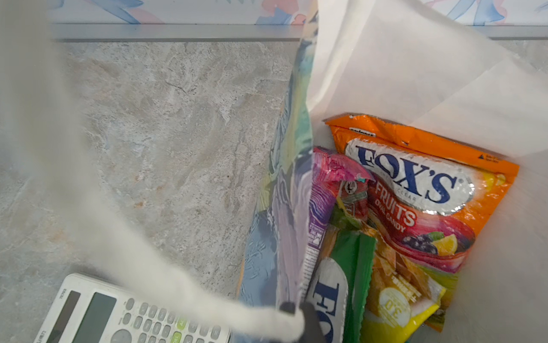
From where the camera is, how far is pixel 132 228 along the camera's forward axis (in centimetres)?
33.3

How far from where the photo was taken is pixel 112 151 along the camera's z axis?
34.9 cm

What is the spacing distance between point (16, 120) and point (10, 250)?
134 mm

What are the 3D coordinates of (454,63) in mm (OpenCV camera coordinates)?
(82, -46, 120)

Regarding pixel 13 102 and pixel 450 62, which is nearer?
pixel 450 62

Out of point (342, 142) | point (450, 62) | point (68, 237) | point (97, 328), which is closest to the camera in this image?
point (450, 62)

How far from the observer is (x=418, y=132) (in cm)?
19.4

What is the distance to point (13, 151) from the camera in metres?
0.345

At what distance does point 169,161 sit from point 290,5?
256 millimetres

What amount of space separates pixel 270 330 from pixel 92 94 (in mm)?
374

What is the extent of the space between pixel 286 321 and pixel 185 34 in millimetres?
392

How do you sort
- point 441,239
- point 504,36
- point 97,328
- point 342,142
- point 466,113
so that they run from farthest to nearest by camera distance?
point 504,36, point 97,328, point 342,142, point 441,239, point 466,113

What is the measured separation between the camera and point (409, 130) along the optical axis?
0.197m

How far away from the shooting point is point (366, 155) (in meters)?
0.216

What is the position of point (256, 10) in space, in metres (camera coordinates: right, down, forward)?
(-0.024, -0.213, 0.396)

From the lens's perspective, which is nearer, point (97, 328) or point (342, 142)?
point (342, 142)

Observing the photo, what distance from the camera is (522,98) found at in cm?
11.5

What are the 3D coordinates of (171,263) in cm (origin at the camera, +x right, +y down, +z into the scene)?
(-10.7, 9.0, 32.8)

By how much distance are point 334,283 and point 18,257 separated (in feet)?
1.079

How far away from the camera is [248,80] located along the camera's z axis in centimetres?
38.1

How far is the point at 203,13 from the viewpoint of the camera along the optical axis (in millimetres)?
396

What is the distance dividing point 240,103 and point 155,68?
11.4cm

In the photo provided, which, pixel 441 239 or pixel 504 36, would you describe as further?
pixel 504 36
